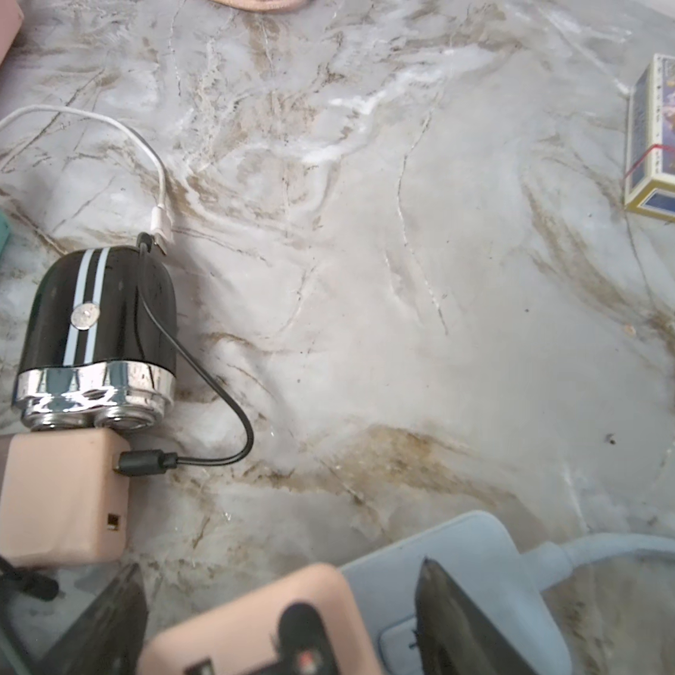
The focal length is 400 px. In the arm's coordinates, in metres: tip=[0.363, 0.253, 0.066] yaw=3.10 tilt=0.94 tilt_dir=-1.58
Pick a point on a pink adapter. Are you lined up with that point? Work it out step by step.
Pink adapter: pixel (262, 644)
Going straight down, the gripper lands at: (283, 583)
Offset right in the image ≈ -0.004 m
Offset up in the image ≈ -0.009 m
Image right, in the arm's axes = (cos(yaw), sin(yaw)) = (cos(3.10), sin(3.10)) = (-0.999, 0.042)
Image up, in the arm's axes = (-sin(yaw), cos(yaw)) = (-0.042, -0.999)
Move = offset right × image right + offset up × image up = -0.004 × (-0.999, 0.042) + (-0.009) × (-0.042, -0.999) = (0.004, 0.009) m
Goal = tip + move = (0.363, 0.253) + (0.004, 0.009) = (0.367, 0.262) m
Distance to move = √(0.004² + 0.009²) = 0.010 m
Lined up (within 0.02 m)? 0.010 < 0.02, so yes
